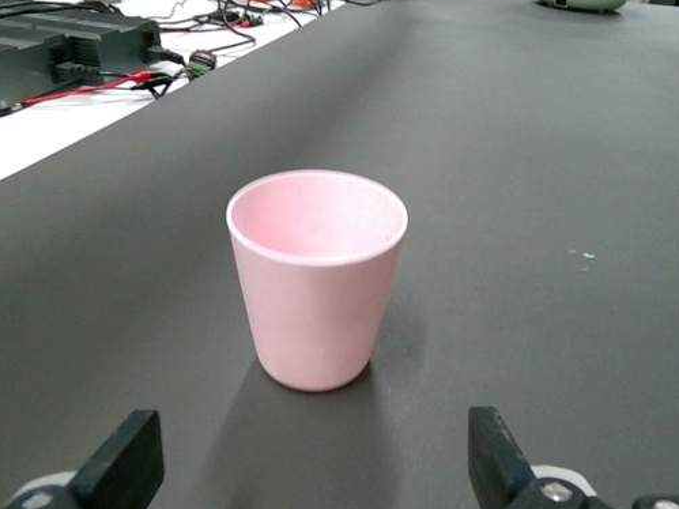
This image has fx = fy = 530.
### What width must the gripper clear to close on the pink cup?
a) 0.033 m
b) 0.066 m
b) 0.066 m

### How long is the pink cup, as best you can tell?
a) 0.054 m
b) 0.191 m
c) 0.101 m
c) 0.101 m

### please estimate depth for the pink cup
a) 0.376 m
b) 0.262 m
b) 0.262 m

